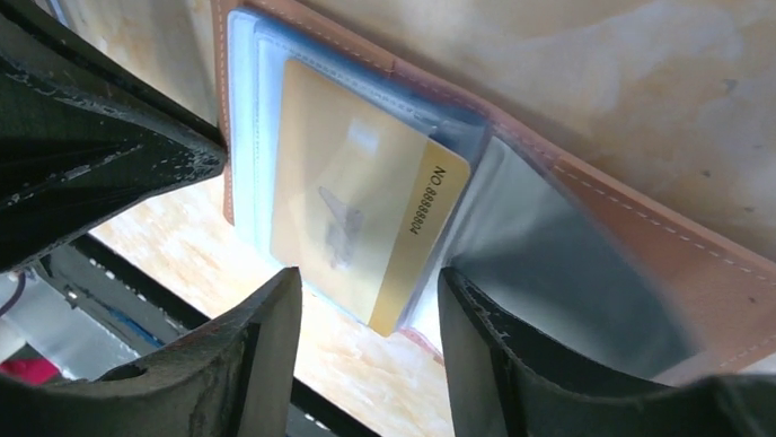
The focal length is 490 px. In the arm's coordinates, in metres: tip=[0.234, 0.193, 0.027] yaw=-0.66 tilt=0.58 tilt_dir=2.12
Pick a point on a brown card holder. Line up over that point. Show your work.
Brown card holder: at (752, 306)
Going straight down, the gripper lands at: (381, 262)
Offset right in the image ≈ 0.090 m
Offset up in the image ≈ 0.029 m (as if seen from straight overhead; perspective puts the point's pixel below the landing spot)
Image right, in the arm's axes = (cos(yaw), sin(yaw)) = (cos(-0.66), sin(-0.66)) = (0.790, -0.613)
Image up, in the arm's axes = (-sin(yaw), cos(yaw)) = (0.613, 0.790)
Move = offset right · image right + offset up · image up = 0.090 · (0.790, -0.613) + 0.029 · (0.613, 0.790) = (0.089, -0.032) m
Target = tip + move = (0.234, 0.193) + (0.089, -0.032) = (0.323, 0.161) m
Distance to move = √(0.089² + (-0.032)²) = 0.095 m
Lined up already (within 0.02 m)? 0.095 ≥ 0.02, so no
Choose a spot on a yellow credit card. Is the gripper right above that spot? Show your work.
Yellow credit card: at (370, 182)
Going straight down, the gripper lands at: (381, 262)
Offset right in the image ≈ -0.003 m
Offset up in the image ≈ 0.030 m
Image right, in the arm's axes = (cos(yaw), sin(yaw)) = (cos(-0.66), sin(-0.66)) = (0.790, -0.613)
Image up, in the arm's axes = (-sin(yaw), cos(yaw)) = (0.613, 0.790)
Move = offset right · image right + offset up · image up = -0.003 · (0.790, -0.613) + 0.030 · (0.613, 0.790) = (0.016, 0.026) m
Target = tip + move = (0.234, 0.193) + (0.016, 0.026) = (0.250, 0.219) m
Distance to move = √(0.016² + 0.026²) = 0.031 m
Lined up (within 0.02 m)? 0.031 ≥ 0.02, so no
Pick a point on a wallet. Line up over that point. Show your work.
Wallet: at (543, 234)
Going straight down, the gripper lands at: (381, 262)
Offset right in the image ≈ 0.044 m
Offset up in the image ≈ 0.030 m
Image right, in the arm's axes = (cos(yaw), sin(yaw)) = (cos(-0.66), sin(-0.66)) = (0.790, -0.613)
Image up, in the arm's axes = (-sin(yaw), cos(yaw)) = (0.613, 0.790)
Move = offset right · image right + offset up · image up = 0.044 · (0.790, -0.613) + 0.030 · (0.613, 0.790) = (0.053, -0.003) m
Target = tip + move = (0.234, 0.193) + (0.053, -0.003) = (0.287, 0.190) m
Distance to move = √(0.053² + (-0.003)²) = 0.053 m
Lined up already (within 0.02 m)? 0.053 ≥ 0.02, so no
